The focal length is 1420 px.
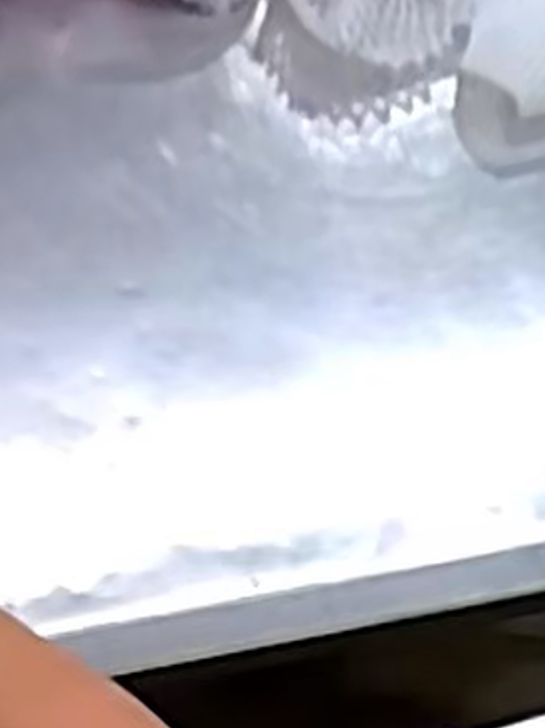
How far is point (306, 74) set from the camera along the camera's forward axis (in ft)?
2.238

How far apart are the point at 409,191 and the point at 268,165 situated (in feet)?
0.211

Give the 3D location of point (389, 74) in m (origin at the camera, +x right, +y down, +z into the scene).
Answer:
(0.052, -0.130, 0.676)

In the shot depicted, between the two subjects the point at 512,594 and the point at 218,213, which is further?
the point at 218,213

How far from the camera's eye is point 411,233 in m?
0.645

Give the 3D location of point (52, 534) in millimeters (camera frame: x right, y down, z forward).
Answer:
(-88, 68, 559)

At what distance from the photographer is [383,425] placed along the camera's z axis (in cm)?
59.4

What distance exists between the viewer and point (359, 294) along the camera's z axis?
62.6 cm

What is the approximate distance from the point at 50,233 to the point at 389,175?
0.156 metres

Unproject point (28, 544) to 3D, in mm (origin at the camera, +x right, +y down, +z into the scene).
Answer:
(-97, 71, 556)

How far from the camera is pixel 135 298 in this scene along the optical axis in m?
0.607

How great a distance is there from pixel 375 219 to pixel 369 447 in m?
0.115

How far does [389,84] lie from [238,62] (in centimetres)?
7.1

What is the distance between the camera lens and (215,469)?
0.574 meters

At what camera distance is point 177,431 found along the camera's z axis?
58.1 centimetres

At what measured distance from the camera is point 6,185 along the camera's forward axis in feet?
2.115

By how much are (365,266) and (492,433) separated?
94 mm

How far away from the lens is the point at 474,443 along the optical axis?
59.3 centimetres

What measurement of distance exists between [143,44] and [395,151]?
13.1 cm
